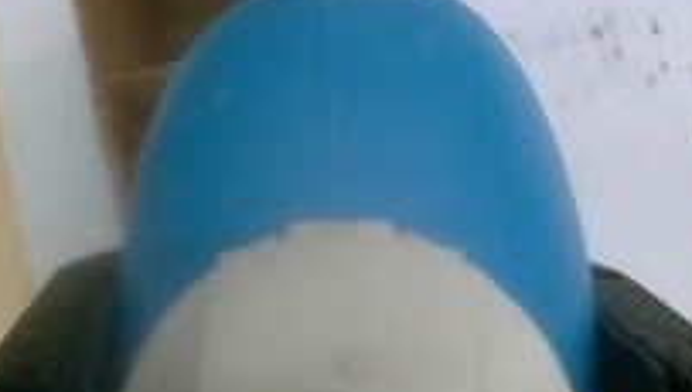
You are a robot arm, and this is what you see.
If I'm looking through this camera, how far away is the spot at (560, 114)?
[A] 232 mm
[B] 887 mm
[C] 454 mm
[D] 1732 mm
C
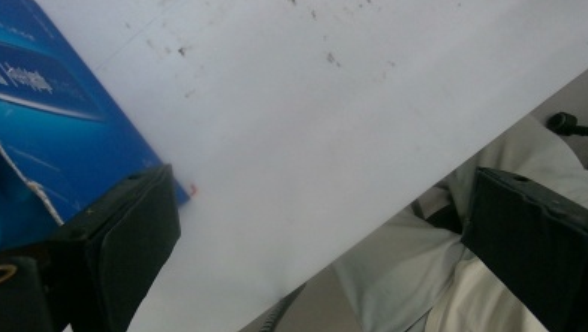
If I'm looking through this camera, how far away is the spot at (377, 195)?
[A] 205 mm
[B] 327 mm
B
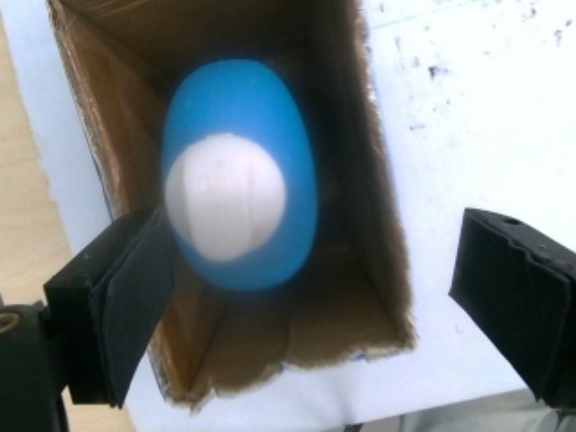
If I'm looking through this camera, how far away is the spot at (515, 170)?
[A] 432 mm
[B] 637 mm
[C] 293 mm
C
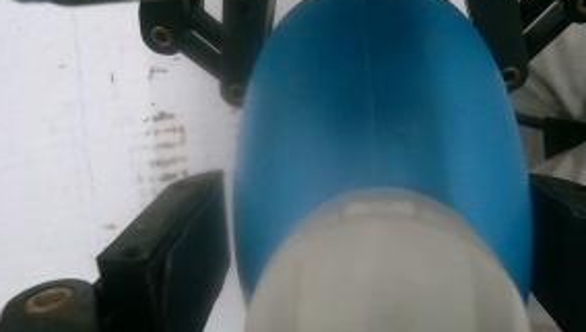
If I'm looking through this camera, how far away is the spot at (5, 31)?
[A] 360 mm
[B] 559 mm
A
